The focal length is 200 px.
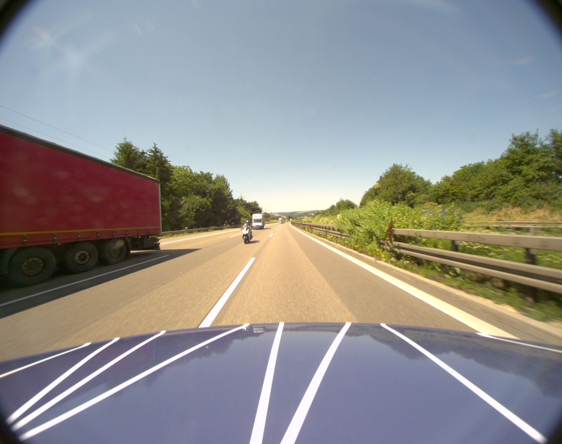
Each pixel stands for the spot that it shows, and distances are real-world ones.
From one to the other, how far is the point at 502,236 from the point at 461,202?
3737 centimetres

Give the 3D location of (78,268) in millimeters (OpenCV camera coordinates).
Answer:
(-6600, 1436, 6395)

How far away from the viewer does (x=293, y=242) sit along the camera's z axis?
1498 centimetres

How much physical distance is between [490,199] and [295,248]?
34.5 m

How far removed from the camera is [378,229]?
710 cm

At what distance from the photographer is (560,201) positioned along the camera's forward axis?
776 inches

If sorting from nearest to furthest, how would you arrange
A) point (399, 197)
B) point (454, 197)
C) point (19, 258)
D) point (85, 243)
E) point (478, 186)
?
1. point (19, 258)
2. point (85, 243)
3. point (478, 186)
4. point (454, 197)
5. point (399, 197)

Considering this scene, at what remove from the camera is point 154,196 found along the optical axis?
1034 centimetres

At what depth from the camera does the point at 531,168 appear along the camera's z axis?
24235 millimetres

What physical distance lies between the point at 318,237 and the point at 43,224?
1566cm

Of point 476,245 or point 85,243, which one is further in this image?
point 85,243

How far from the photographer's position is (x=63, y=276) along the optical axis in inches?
261

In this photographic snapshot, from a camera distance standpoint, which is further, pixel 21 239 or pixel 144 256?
pixel 144 256

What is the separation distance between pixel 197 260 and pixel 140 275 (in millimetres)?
2420

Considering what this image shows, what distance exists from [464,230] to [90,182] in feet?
40.8

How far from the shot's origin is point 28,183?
5179 millimetres

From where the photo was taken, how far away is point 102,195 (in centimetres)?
730

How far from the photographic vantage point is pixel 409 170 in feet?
191

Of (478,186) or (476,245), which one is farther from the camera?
(478,186)

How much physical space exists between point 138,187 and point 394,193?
6098 centimetres

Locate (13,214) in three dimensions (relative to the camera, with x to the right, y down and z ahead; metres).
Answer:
(-6.62, -0.24, 4.87)

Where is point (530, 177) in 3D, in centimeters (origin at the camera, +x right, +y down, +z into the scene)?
(2951, -551, 2349)

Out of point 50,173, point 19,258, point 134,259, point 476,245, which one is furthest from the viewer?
point 134,259
